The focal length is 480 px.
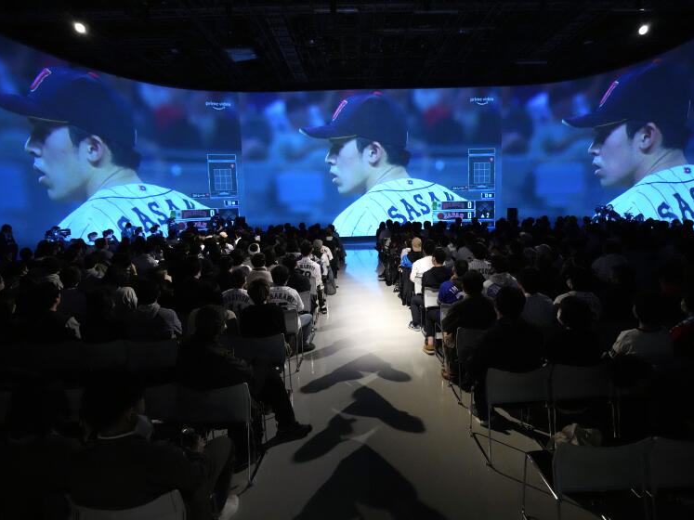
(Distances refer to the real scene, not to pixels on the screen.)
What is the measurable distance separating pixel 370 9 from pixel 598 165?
9.55 meters

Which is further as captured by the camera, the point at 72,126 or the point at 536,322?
the point at 72,126

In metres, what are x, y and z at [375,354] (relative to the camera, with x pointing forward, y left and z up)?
(5.93, -0.36, -1.17)

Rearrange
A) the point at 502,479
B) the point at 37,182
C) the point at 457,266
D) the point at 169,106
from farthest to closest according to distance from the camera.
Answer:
the point at 169,106 > the point at 37,182 > the point at 457,266 > the point at 502,479

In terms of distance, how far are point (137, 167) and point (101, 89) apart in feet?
7.68

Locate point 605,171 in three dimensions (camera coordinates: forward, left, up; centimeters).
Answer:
(1518, -827, 284)

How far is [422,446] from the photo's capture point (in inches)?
144

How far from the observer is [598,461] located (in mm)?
2079

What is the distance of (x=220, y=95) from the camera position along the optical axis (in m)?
16.3

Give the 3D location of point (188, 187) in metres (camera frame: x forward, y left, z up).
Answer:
(16.08, 5.28, 2.43)

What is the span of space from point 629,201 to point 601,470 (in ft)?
47.0

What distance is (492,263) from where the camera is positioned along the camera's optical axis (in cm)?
558

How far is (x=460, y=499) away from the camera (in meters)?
2.98

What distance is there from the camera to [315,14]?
10.8 meters

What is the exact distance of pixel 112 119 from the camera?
1418 cm

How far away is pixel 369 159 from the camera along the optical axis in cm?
1650

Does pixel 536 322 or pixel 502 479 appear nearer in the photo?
pixel 502 479

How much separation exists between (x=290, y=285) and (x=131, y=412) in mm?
4321

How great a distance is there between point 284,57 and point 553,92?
9.03m

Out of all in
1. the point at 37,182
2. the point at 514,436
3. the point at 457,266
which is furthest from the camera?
the point at 37,182

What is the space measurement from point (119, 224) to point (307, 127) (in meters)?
6.77

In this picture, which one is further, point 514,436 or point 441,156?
point 441,156

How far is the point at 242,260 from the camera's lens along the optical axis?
6667mm
